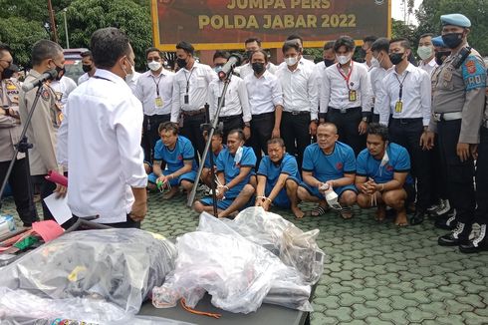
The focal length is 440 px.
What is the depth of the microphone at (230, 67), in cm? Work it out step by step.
Edge pixels: (238, 53), (220, 78)
Physical span across the line of sight ≈ 23.2 cm
Span in the image = √((238 − 220)² + (78 − 53)²) = 31 px
Distance = focal length × physical span / span in the image = 440 × 23.2 / 31 = 329.3 cm
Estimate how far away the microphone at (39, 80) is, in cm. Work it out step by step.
Edge pixels: (22, 89), (57, 72)
Physical span across the line of sight ≈ 30.4 cm
Span in the image = √((57 − 22)² + (89 − 72)²) = 39 px
Distance = focal length × physical span / span in the image = 440 × 30.4 / 39 = 343.0 cm
